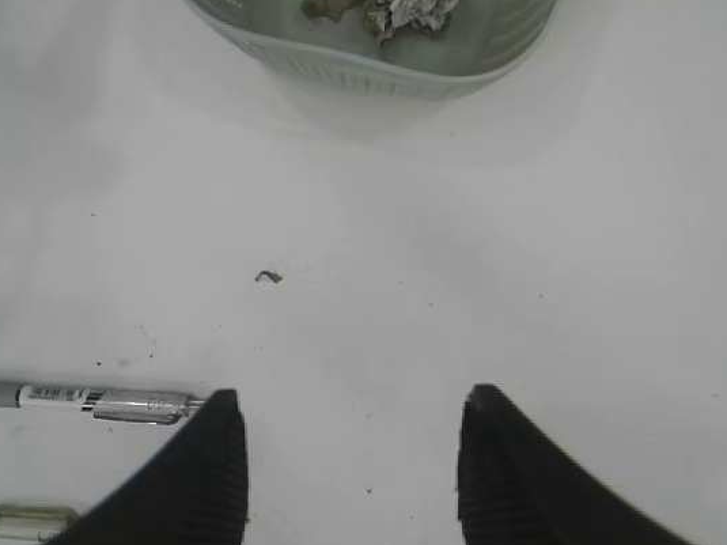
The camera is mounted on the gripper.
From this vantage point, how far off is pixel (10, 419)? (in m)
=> 0.342 meters
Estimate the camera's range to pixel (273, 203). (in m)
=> 0.340 meters
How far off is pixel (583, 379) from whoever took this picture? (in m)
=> 0.342 meters
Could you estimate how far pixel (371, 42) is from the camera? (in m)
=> 0.334 meters
